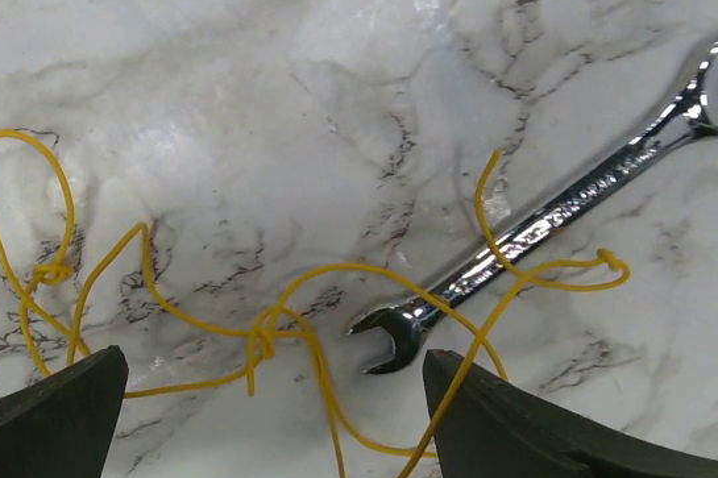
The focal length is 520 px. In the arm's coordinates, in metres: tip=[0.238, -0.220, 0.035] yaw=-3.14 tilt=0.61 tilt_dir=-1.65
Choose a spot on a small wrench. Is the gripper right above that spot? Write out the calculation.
Small wrench: pixel (681, 120)
Going straight down, the gripper lands at: (276, 339)
Offset right in the image ≈ 0.120 m
Offset up in the image ≈ 0.068 m
Image right, in the arm's axes = (cos(yaw), sin(yaw)) = (cos(-3.14), sin(-3.14)) = (-1.000, -0.002)
Image up, in the arm's axes = (-sin(yaw), cos(yaw)) = (0.002, -1.000)
Move = offset right · image right + offset up · image up = 0.120 · (-1.000, -0.002) + 0.068 · (0.002, -1.000) = (-0.120, -0.068) m
Goal = tip + move = (0.238, -0.220) + (-0.120, -0.068) = (0.118, -0.288) m
Distance to move = √((-0.120)² + (-0.068)²) = 0.138 m
Lined up (within 0.02 m)? 0.138 ≥ 0.02, so no
